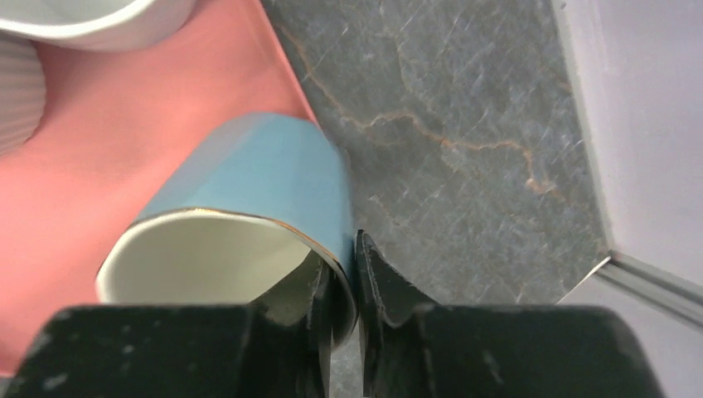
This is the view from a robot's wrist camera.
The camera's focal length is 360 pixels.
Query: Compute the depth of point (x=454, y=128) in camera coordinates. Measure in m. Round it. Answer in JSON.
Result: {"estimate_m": 0.26}
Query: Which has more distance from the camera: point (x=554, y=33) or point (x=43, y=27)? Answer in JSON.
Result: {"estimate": "point (x=554, y=33)"}
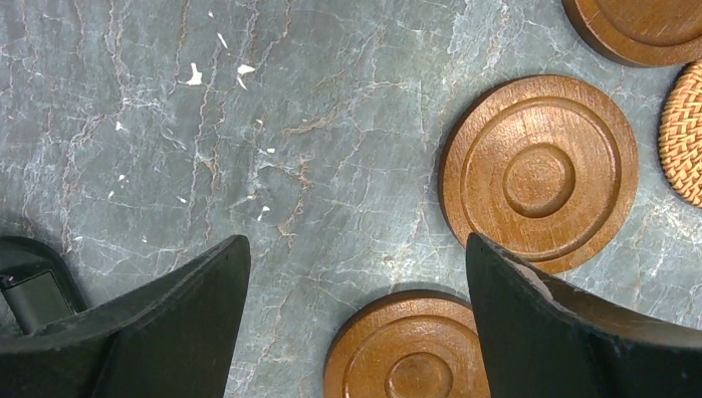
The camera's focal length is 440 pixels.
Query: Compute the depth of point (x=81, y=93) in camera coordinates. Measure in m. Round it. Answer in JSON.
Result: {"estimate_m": 0.22}
